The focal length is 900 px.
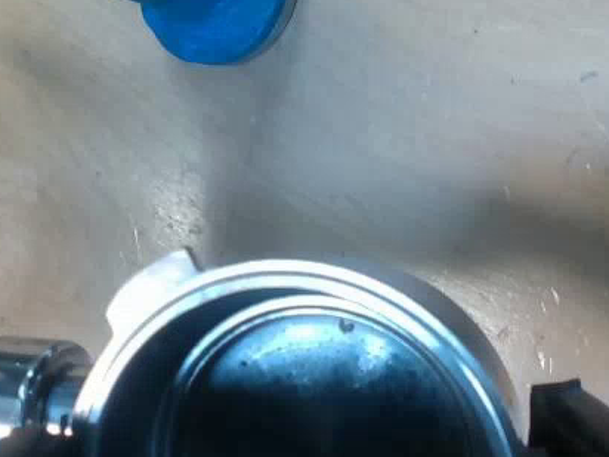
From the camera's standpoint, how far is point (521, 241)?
0.246 meters

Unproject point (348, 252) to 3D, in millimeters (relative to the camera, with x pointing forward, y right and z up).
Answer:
(269, 13, -7)

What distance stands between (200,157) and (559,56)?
0.114 metres

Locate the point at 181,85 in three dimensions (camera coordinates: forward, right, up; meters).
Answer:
(0.292, -0.040, 0.046)

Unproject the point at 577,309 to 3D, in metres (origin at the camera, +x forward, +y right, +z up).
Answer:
(0.241, 0.072, -0.022)

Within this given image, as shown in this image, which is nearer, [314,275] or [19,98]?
[314,275]

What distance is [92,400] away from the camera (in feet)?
0.370

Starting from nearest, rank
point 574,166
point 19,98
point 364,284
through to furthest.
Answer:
point 364,284 → point 574,166 → point 19,98

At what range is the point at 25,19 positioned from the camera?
318 millimetres

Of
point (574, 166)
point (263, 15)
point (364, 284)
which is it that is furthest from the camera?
point (263, 15)

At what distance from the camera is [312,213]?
0.274 meters

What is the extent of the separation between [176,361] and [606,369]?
153mm

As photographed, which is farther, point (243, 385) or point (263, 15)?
point (263, 15)

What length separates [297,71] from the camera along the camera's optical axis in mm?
273

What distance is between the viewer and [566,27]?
23.8 centimetres

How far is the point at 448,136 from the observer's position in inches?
9.98

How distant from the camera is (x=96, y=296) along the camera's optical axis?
0.312 meters

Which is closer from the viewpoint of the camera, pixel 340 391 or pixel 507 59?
pixel 340 391

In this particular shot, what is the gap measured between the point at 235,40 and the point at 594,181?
0.357 feet

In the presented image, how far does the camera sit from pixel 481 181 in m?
0.250

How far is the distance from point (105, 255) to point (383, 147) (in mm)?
107

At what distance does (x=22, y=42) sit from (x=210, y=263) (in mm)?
107

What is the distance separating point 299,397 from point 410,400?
0.62 inches
